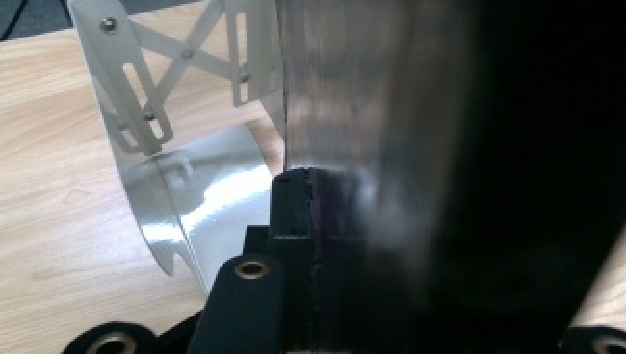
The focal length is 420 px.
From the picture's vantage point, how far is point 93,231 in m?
0.319

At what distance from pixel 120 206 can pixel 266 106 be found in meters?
0.147

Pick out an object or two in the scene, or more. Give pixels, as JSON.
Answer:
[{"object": "glossy dark magazine", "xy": [467, 158]}]

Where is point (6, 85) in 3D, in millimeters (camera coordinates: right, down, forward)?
(-280, -84, 359)

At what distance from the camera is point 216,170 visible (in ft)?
1.145

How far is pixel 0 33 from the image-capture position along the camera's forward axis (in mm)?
1104

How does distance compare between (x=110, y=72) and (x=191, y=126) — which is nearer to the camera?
(x=110, y=72)

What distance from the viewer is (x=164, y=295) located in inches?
12.12

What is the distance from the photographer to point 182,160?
348mm

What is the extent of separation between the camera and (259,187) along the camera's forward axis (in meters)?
0.348

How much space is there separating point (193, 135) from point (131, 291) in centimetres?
13.8

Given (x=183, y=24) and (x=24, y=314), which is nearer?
(x=24, y=314)

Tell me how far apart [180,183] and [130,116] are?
75mm

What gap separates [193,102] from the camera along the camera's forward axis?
0.371 meters

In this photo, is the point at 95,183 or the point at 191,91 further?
the point at 191,91

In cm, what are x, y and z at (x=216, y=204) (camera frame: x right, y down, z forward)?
(-7.9, 2.3, 33.8)

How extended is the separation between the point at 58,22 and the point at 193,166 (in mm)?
1107

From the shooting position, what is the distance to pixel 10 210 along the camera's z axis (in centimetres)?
31.7
